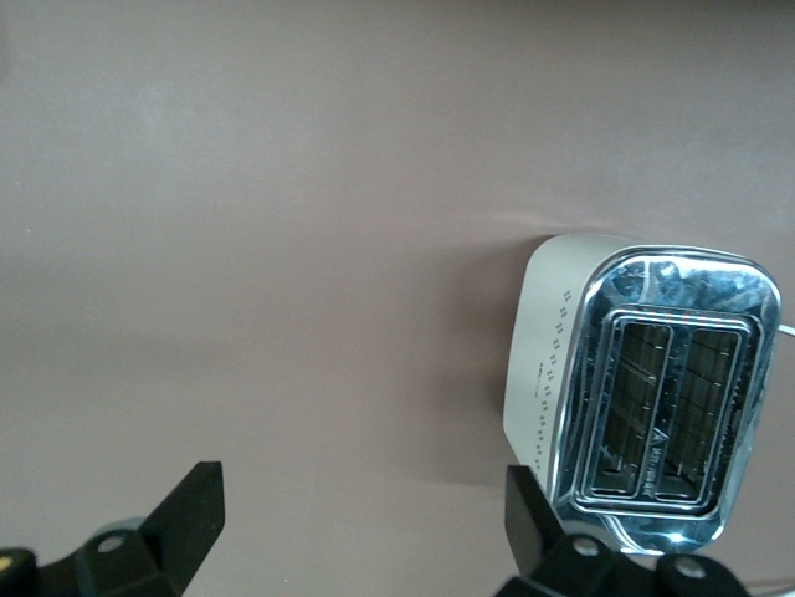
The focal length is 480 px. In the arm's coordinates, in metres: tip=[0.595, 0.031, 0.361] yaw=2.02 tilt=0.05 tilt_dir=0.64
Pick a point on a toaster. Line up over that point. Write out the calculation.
Toaster: at (641, 345)
Where the gripper would land: (383, 299)
Gap right in the picture ~ 0.198 m
Gap up in the picture ~ -0.011 m
Picture right, in the arm's axes = (cos(yaw), sin(yaw)) = (cos(2.02), sin(2.02)) = (-0.434, 0.901)
Picture up, in the arm's axes = (-sin(yaw), cos(yaw)) = (-0.901, -0.434)
Move = gap right * picture right + gap up * picture up = 0.198 * (-0.434, 0.901) + (-0.011) * (-0.901, -0.434) = (-0.076, 0.183) m
New position = tip + move = (0.595, 0.031) + (-0.076, 0.183) = (0.519, 0.214) m
Length of the move = sqrt((-0.076)**2 + 0.183**2) = 0.198 m
Lined up before the move (within 0.02 m)? 0.198 >= 0.02, so no
